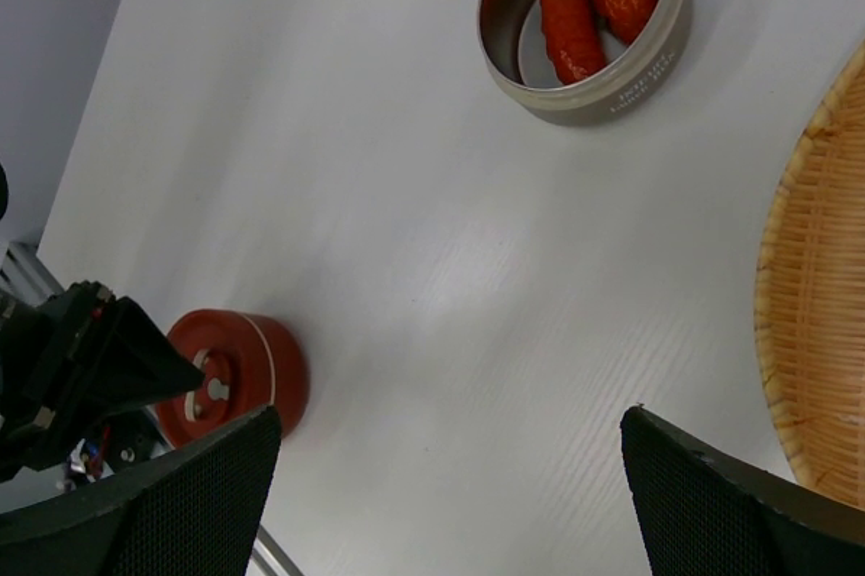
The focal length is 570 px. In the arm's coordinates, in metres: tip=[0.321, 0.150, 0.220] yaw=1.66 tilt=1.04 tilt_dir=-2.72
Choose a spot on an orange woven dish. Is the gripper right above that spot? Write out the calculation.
Orange woven dish: at (842, 251)
Spot straight below the gripper: (625, 399)
Gap right in the image ≈ 0.108 m
Gap up in the image ≈ 0.074 m
Image right, in the arm's axes = (cos(yaw), sin(yaw)) = (cos(1.66), sin(1.66)) = (-0.089, 0.996)
Image up, in the arm's axes = (-sin(yaw), cos(yaw)) = (-0.996, -0.089)
Move = gap right * image right + gap up * image up = 0.108 * (-0.089, 0.996) + 0.074 * (-0.996, -0.089) = (-0.083, 0.101) m
Goal = tip + move = (0.321, 0.150) + (-0.083, 0.101) = (0.238, 0.251) m
Length of the move = sqrt((-0.083)^2 + 0.101^2) = 0.131 m
Lined up (within 0.02 m)? 0.131 >= 0.02, so no
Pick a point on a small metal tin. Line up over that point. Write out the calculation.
Small metal tin: at (639, 67)
Spot straight below the gripper: (625, 399)
Gap right in the image ≈ 0.020 m
Gap up in the image ≈ 0.177 m
Image right, in the arm's axes = (cos(yaw), sin(yaw)) = (cos(1.66), sin(1.66)) = (-0.089, 0.996)
Image up, in the arm's axes = (-sin(yaw), cos(yaw)) = (-0.996, -0.089)
Move = gap right * image right + gap up * image up = 0.020 * (-0.089, 0.996) + 0.177 * (-0.996, -0.089) = (-0.178, 0.004) m
Goal = tip + move = (0.321, 0.150) + (-0.178, 0.004) = (0.143, 0.154) m
Length of the move = sqrt((-0.178)^2 + 0.004^2) = 0.178 m
Lined up to begin with (within 0.02 m)? 0.178 >= 0.02, so no
